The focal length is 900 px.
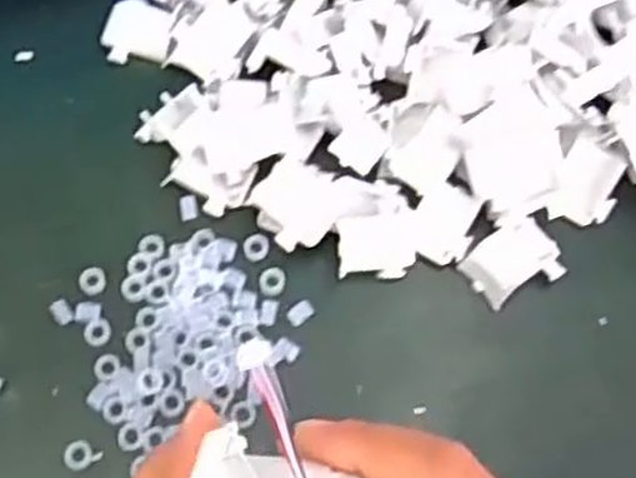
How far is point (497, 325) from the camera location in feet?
1.131

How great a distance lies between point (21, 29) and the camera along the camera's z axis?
1.236 feet

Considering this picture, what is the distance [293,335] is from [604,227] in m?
0.127

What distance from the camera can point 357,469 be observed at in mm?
253

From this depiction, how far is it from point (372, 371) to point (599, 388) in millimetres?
82

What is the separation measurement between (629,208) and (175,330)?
0.178 m

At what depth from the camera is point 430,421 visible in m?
0.330

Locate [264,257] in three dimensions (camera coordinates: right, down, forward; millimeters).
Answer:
(-21, 6, 347)

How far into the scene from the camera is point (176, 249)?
13.61 inches

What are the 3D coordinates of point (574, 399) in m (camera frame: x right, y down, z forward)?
(0.092, 0.057, 0.340)

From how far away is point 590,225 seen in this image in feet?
1.163

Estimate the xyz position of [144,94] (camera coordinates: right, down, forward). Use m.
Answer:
(-0.072, -0.060, 0.366)

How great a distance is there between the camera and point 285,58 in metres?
0.365

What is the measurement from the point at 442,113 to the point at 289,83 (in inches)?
2.47

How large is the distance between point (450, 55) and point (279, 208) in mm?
90

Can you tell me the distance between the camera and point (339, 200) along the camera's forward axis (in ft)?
1.150

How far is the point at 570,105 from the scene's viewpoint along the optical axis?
35.5 cm
